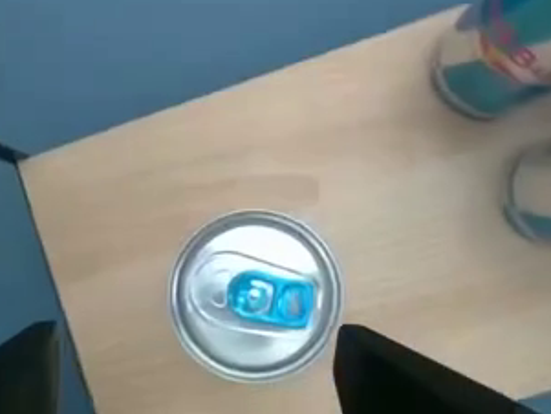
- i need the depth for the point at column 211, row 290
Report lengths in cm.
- Approximately 15.2 cm
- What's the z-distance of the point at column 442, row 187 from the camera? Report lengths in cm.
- Approximately 32.3 cm
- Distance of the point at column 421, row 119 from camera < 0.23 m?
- Nope
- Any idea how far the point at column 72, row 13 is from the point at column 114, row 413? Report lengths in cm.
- Approximately 23.9 cm
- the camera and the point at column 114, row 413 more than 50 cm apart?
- Nope
